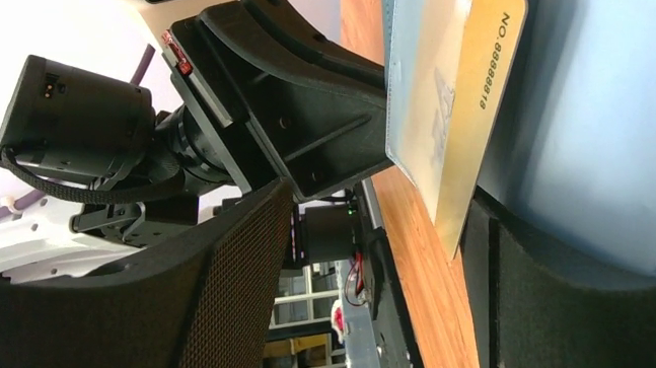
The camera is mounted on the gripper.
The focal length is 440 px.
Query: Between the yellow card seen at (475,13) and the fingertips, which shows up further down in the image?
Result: The fingertips
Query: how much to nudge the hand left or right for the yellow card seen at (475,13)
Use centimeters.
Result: Right: 3 cm
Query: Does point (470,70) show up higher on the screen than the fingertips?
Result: Yes
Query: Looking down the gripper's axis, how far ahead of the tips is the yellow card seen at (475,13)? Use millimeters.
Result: ~10 mm
